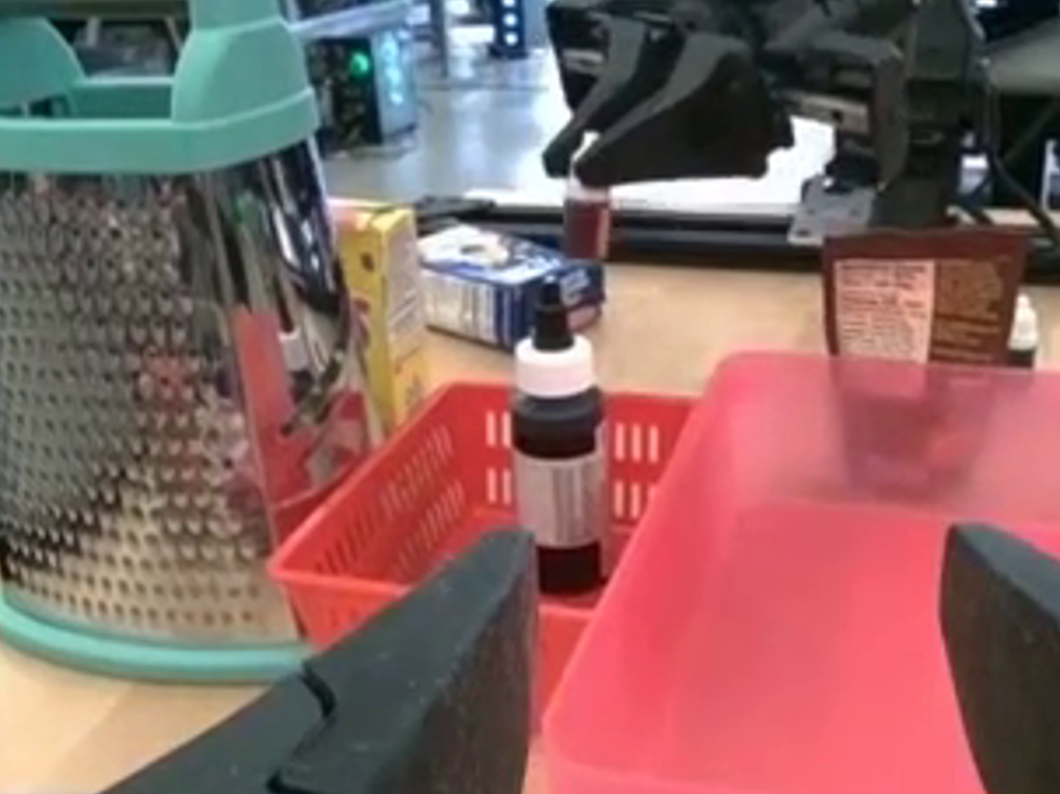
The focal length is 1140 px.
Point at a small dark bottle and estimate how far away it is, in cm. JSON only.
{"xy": [561, 480], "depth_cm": 41.1}
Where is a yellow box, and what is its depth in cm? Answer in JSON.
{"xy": [376, 229], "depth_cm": 47.3}
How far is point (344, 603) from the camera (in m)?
0.350
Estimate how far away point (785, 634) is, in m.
0.410
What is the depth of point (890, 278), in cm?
49.1
